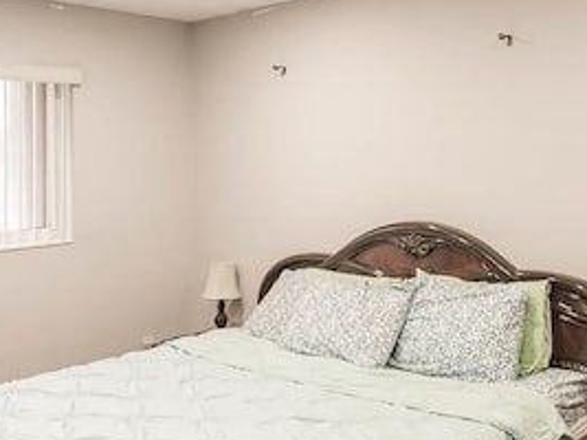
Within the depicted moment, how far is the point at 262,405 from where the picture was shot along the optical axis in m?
2.69

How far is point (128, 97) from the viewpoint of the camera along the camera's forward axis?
4343 mm

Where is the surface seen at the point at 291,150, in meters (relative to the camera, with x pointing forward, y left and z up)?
(4.17, 0.01, 0.40)

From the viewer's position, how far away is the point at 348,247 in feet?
12.5

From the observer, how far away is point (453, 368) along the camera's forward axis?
9.70 feet

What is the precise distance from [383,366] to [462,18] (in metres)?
1.61

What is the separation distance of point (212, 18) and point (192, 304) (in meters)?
1.82

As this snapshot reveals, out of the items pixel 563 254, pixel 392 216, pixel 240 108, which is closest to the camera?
pixel 563 254

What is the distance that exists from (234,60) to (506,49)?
1.80 metres

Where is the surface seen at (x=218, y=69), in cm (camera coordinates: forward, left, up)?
(454, 47, 95)

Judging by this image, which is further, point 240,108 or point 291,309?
point 240,108

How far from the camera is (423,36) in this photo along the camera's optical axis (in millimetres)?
3516

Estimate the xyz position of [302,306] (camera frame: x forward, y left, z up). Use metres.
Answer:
(3.52, -0.04, -0.40)

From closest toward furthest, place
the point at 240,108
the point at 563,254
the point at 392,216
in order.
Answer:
1. the point at 563,254
2. the point at 392,216
3. the point at 240,108

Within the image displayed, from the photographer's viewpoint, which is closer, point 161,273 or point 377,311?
point 377,311

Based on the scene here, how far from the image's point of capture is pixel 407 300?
3249 mm

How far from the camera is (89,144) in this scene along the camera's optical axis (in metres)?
4.17

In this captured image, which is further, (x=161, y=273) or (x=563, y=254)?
(x=161, y=273)

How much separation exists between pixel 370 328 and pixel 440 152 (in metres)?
0.91

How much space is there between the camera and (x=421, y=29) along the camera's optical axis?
11.5 ft

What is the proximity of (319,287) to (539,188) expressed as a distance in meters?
1.11

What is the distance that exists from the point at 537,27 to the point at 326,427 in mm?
1886

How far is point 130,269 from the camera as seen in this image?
4.45 m
